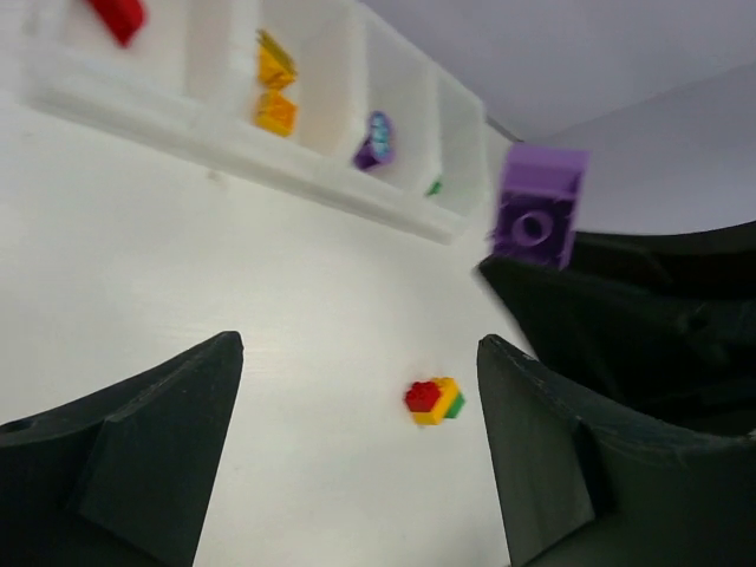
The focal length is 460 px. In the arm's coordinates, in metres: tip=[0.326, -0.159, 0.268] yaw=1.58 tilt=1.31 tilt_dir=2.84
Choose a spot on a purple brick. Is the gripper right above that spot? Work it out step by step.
Purple brick: at (541, 177)
Going straight down, the gripper lands at: (87, 383)
Gap right in the image: about 0.055 m
Gap up in the image: about 0.068 m
Image right, in the arm's axes = (cos(yaw), sin(yaw)) = (cos(1.58), sin(1.58)) = (-0.009, 1.000)
Image up, in the arm's axes = (-sin(yaw), cos(yaw)) = (-1.000, -0.009)
Move = gap right * image right + gap up * image up = 0.055 * (-0.009, 1.000) + 0.068 * (-1.000, -0.009) = (-0.068, 0.054) m
New position = tip + move = (0.326, -0.159) + (-0.068, 0.054) = (0.258, -0.105) m
Distance to move = sqrt((-0.068)^2 + 0.054^2) = 0.087 m
Lined up (within 0.02 m)? 0.087 >= 0.02, so no
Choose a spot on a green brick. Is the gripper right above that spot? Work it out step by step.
Green brick: at (457, 404)
Going straight down, the gripper lands at: (87, 383)
Gap right in the image: about 0.395 m
Gap up in the image: about 0.001 m
Image right, in the arm's axes = (cos(yaw), sin(yaw)) = (cos(1.58), sin(1.58)) = (-0.009, 1.000)
Image up, in the arm's axes = (-sin(yaw), cos(yaw)) = (-1.000, -0.009)
Move = gap right * image right + gap up * image up = 0.395 * (-0.009, 1.000) + 0.001 * (-1.000, -0.009) = (-0.005, 0.395) m
New position = tip + move = (0.326, -0.159) + (-0.005, 0.395) = (0.321, 0.236) m
Distance to move = sqrt((-0.005)^2 + 0.395^2) = 0.395 m
Lined up (within 0.02 m)? 0.395 >= 0.02, so no
